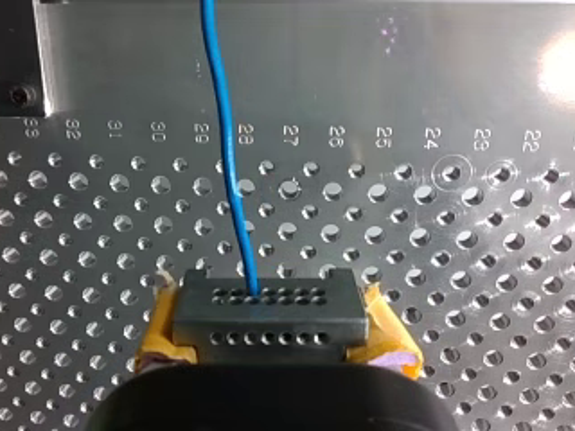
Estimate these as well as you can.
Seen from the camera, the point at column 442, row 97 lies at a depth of 22.9cm.
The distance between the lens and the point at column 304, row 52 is 22.7cm.
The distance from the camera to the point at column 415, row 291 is 25.7cm.
